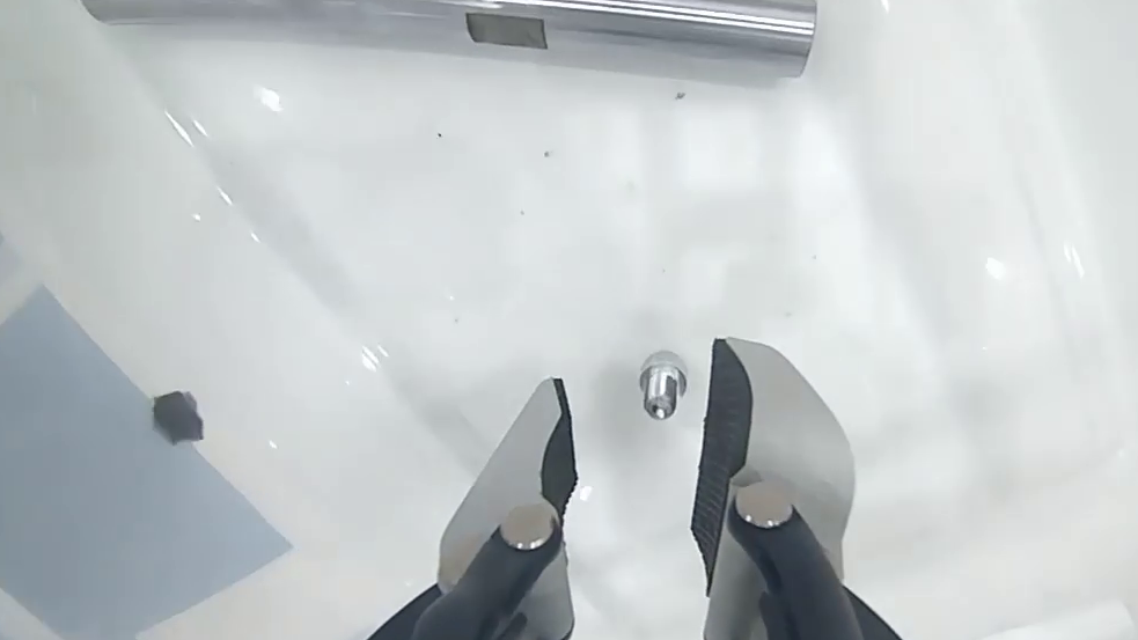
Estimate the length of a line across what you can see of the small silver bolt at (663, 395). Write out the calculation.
Physical size ≈ 1.8 cm
Edge pixels: (663, 352), (663, 419)
Apparent size = 419 − 352 = 67 px
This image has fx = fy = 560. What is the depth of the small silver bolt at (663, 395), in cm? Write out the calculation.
Depth = focal length × physical size ÷ apparent size = 560 × 1.8 ÷ 67 = 15.0 cm
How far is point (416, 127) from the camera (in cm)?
12.9
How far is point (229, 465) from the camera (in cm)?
17.4
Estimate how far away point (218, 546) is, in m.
0.193
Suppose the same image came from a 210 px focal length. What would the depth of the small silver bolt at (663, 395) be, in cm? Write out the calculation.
Depth = focal length × physical size ÷ apparent size = 210 × 1.8 ÷ 67 = 5.6 cm
